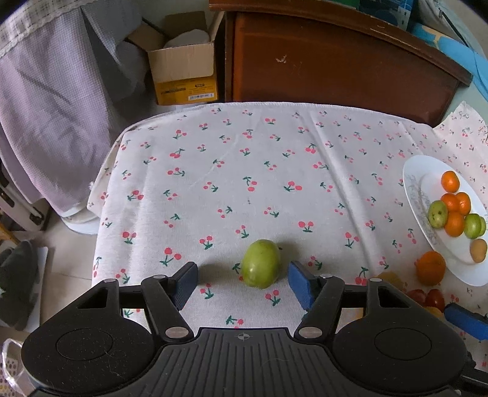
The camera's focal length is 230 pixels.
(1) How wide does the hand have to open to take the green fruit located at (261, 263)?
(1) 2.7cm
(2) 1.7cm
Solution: (1) 2.7cm
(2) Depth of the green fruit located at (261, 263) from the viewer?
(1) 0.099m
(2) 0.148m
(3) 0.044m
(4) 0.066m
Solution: (2) 0.148m
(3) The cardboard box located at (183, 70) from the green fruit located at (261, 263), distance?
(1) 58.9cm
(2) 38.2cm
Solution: (2) 38.2cm
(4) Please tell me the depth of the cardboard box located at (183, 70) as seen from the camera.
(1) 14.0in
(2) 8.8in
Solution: (1) 14.0in
